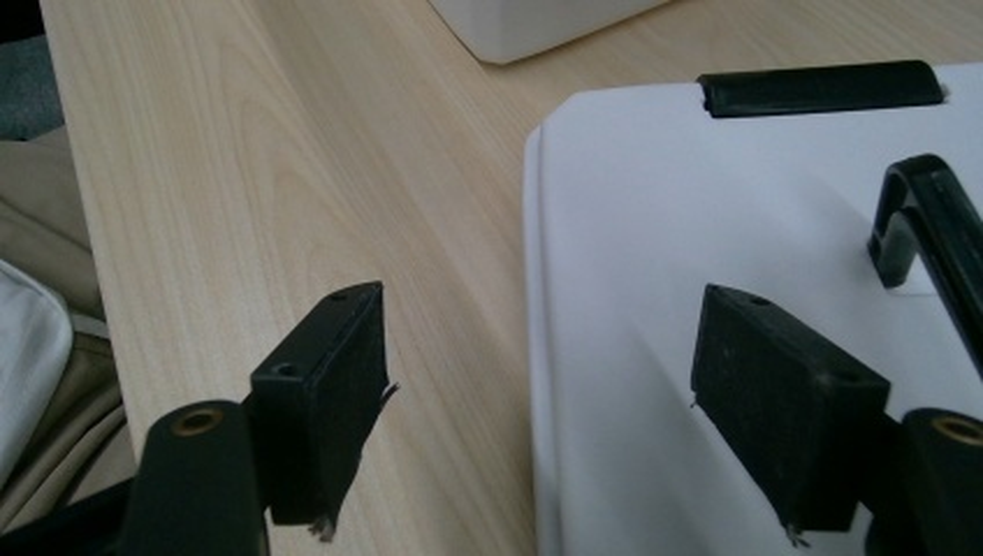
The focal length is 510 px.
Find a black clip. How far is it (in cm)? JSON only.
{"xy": [817, 89], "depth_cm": 15.1}
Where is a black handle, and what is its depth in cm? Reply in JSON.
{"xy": [926, 218], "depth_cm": 9.0}
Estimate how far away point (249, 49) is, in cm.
22.0
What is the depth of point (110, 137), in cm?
20.3
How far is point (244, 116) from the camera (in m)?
0.202
